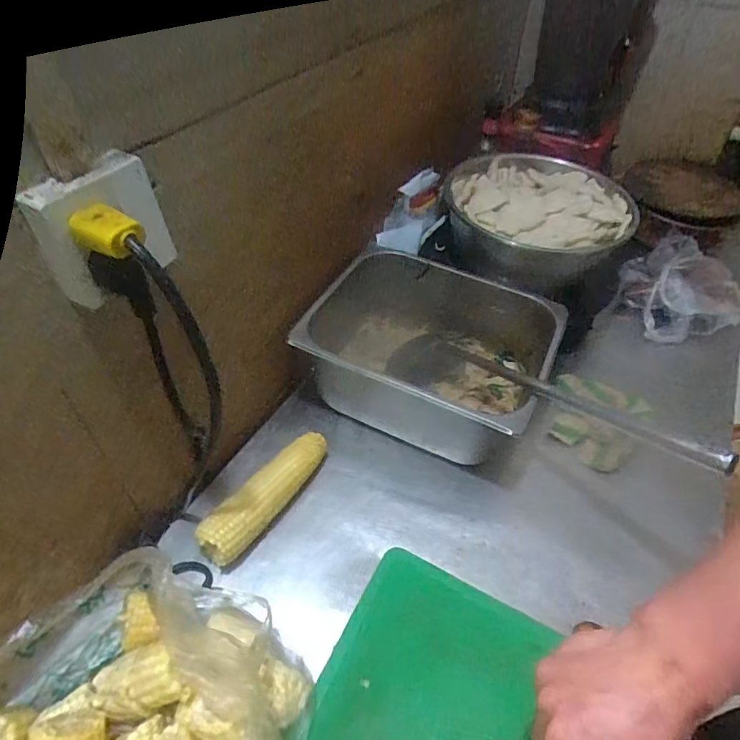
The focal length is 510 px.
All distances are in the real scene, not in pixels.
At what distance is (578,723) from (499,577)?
29.2 centimetres

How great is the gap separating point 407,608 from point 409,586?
0.023 metres

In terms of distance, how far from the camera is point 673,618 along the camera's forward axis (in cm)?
32.9

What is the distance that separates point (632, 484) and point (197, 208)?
0.678 meters

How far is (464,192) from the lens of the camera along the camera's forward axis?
801mm

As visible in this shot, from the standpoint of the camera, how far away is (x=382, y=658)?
53.2 centimetres

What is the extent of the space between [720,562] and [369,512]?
1.340 ft

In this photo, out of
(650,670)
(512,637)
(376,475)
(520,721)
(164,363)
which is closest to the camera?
(650,670)

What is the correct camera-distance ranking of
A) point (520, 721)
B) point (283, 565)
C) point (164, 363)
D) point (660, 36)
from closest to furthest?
point (164, 363) < point (520, 721) < point (283, 565) < point (660, 36)

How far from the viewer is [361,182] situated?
795 millimetres

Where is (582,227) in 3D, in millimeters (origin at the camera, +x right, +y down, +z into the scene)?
(309, -207, 737)

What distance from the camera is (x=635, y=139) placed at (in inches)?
39.72

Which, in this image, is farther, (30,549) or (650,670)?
(30,549)

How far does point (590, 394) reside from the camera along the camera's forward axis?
80.0cm

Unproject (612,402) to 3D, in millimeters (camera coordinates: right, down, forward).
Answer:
(372, 50, 775)

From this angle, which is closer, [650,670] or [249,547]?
[650,670]

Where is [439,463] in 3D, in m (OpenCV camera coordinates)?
(0.097, 0.131, 0.710)

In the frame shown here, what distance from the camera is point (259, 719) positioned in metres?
0.421

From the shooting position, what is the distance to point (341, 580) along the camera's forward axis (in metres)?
0.604

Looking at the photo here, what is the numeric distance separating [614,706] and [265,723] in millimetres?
276

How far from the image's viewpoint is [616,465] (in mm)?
704

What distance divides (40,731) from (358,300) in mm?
623

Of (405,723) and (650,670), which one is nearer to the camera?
(650,670)
